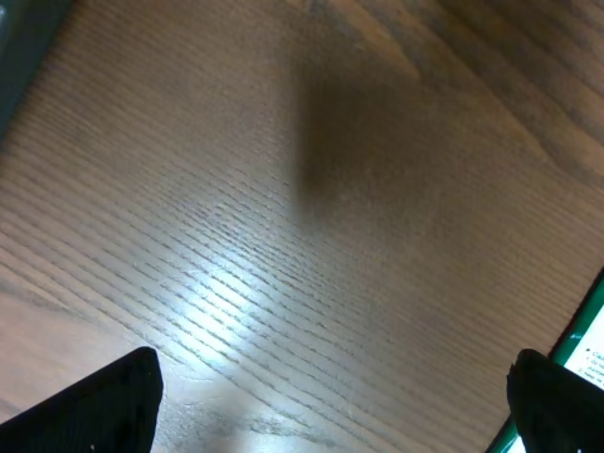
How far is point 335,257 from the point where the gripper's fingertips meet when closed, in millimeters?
110

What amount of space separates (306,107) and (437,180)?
72 millimetres

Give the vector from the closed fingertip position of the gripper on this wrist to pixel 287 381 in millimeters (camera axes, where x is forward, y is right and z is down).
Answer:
(120, -14, 47)

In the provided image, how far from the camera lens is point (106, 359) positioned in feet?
0.715

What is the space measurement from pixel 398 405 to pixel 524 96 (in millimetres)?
169

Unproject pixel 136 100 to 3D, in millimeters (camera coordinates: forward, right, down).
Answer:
(196, -76, -59)

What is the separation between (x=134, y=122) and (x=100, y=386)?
0.150 metres

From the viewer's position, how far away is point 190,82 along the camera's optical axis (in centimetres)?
19.3

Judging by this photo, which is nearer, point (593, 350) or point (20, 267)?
point (593, 350)

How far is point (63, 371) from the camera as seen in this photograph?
0.220m

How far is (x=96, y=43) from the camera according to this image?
0.193 m

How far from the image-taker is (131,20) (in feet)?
0.624

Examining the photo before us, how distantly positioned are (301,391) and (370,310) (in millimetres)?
57

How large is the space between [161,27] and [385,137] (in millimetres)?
114

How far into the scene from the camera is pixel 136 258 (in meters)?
0.208

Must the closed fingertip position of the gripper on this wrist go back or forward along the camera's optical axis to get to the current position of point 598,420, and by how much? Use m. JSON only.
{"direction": "back", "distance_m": 0.034}

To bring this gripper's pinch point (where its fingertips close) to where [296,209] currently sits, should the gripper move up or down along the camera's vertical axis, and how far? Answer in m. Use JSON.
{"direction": "up", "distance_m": 0.042}

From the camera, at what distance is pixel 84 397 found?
72 mm

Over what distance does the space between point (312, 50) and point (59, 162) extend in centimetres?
13.1

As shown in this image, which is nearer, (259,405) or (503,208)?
(503,208)

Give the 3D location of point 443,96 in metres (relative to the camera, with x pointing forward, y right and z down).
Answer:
(0.187, 0.067, -0.061)

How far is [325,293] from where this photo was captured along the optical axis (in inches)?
8.10

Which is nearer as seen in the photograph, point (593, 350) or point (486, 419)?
point (593, 350)

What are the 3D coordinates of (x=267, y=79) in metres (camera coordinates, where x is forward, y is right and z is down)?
(0.191, -0.016, -0.068)

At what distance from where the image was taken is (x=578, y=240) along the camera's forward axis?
0.194 metres
